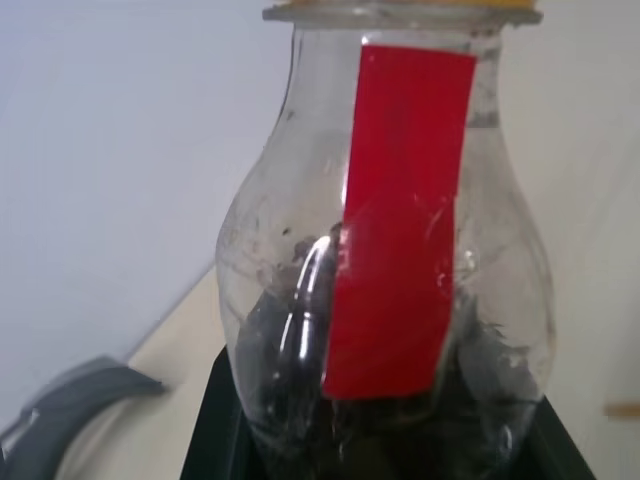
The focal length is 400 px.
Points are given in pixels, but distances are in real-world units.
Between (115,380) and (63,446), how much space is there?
92mm

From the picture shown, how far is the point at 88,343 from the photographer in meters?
0.469

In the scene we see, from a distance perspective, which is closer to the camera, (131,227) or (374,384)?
(374,384)

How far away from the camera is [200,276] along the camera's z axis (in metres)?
0.550

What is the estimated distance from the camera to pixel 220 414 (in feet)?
0.214

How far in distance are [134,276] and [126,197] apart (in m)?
0.100

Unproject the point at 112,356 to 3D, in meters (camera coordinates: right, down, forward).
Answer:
(-0.258, 0.143, 0.489)

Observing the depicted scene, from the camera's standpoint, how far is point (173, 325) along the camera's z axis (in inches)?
20.89

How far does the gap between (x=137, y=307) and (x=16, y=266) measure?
0.451 feet

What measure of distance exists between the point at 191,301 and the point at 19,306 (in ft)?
0.633

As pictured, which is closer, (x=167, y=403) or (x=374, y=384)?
(x=374, y=384)

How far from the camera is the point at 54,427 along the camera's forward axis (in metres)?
0.364

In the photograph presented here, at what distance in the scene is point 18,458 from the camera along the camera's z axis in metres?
0.341

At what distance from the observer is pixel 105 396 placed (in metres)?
0.350

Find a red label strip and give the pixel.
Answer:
(401, 220)

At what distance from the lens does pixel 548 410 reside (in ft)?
0.239

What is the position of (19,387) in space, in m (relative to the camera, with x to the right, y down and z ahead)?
(-0.329, 0.159, 0.427)
